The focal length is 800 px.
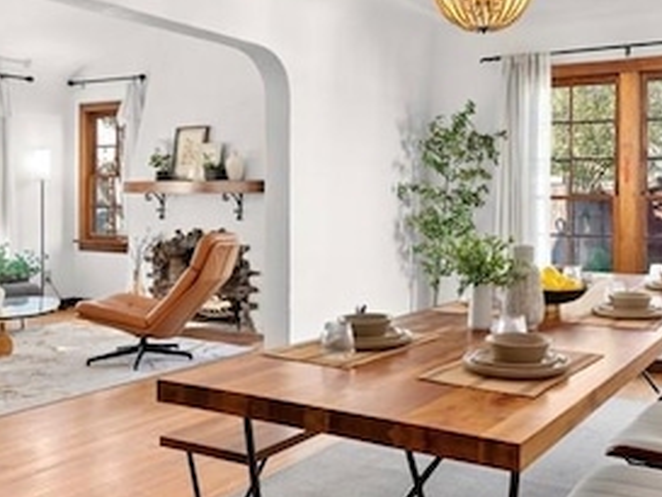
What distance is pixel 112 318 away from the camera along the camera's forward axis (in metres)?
5.98

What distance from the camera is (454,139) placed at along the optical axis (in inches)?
225

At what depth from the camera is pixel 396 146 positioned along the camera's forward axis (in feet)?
18.9

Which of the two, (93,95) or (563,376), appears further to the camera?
(93,95)

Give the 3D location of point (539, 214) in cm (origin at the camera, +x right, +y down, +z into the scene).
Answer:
(148, -24, 552)

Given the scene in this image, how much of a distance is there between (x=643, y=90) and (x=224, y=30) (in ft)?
9.26

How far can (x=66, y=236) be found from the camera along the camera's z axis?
914 cm

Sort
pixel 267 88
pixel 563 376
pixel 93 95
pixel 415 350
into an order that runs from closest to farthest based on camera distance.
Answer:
pixel 563 376 < pixel 415 350 < pixel 267 88 < pixel 93 95

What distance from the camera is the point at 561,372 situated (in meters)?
1.86

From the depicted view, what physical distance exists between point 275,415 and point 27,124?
25.8ft

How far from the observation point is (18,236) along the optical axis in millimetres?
8999

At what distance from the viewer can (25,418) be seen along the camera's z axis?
4.65 meters

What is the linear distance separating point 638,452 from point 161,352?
454 centimetres

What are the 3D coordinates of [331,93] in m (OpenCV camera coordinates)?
(0.02, -0.98, 5.11)

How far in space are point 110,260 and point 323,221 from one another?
4276 mm

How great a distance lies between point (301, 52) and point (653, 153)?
244 cm

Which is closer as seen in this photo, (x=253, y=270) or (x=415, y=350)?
(x=415, y=350)

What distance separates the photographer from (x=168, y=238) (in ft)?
24.8

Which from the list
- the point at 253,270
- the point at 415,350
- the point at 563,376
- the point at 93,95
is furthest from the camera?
the point at 93,95

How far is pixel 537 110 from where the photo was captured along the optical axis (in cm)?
549

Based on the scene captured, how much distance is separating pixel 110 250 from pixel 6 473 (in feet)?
17.0

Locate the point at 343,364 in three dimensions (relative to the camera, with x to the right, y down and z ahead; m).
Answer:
(0.04, 0.29, 2.09)

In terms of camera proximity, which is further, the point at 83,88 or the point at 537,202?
the point at 83,88
